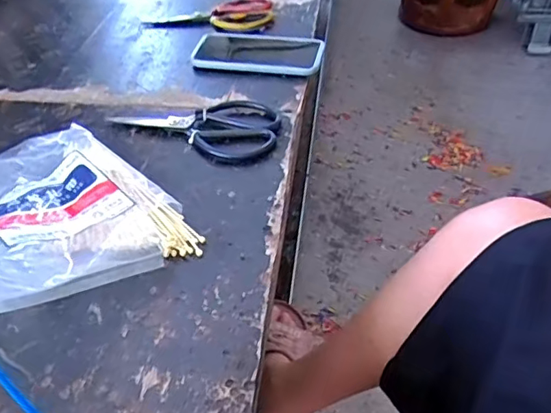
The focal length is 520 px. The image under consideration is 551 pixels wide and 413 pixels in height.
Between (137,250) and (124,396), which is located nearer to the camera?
(124,396)

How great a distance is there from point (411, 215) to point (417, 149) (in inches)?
9.34

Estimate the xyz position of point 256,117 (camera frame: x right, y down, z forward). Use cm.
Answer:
(-2.2, -10.2, 59.5)

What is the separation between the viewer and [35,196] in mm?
482

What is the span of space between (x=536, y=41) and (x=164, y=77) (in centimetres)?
136.8

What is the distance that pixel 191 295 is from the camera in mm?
429

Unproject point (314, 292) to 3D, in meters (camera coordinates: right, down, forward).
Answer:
(0.081, 0.178, 1.088)

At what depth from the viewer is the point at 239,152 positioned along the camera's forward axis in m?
0.551

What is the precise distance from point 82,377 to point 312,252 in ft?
2.653

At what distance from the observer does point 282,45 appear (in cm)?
71.3

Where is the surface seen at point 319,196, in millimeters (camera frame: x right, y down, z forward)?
(106, -23, 1272)

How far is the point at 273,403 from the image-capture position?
2.250 ft

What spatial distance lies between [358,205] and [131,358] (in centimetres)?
92.8

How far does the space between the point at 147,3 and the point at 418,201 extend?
2.492ft

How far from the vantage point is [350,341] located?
595 millimetres

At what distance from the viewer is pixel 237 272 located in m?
0.444

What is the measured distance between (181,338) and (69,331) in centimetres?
9.2

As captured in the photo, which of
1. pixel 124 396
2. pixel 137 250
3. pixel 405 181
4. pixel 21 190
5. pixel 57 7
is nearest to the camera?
pixel 124 396

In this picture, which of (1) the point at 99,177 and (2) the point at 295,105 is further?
(2) the point at 295,105

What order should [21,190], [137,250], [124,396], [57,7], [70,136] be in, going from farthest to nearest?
[57,7]
[70,136]
[21,190]
[137,250]
[124,396]

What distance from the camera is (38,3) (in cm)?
87.6

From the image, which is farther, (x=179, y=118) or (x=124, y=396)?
(x=179, y=118)

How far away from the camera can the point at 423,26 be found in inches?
67.13
